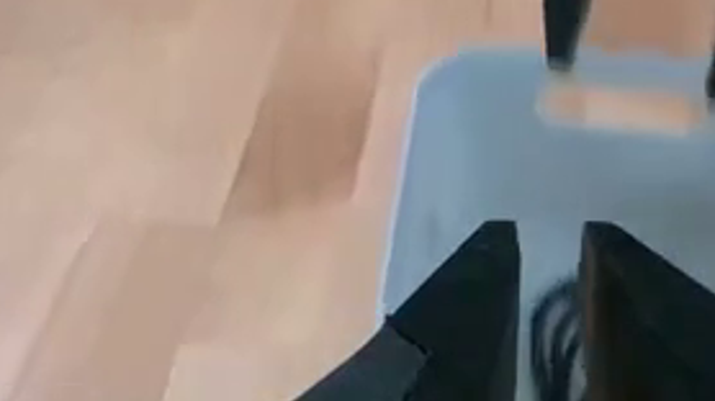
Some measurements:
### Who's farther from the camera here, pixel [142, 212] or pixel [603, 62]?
Of pixel [142, 212] and pixel [603, 62], the camera is farther from pixel [142, 212].

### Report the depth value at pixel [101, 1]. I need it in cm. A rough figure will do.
From the lens, pixel [101, 1] is about 42 centimetres away.

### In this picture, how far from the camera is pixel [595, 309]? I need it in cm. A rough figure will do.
The estimated depth of pixel [595, 309] from the camera is 9 centimetres.

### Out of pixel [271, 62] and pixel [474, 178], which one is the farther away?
Between pixel [474, 178] and pixel [271, 62], the one that lies farther from the camera is pixel [271, 62].

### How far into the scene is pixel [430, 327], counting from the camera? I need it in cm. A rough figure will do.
Pixel [430, 327] lies at roughly 8 centimetres from the camera.

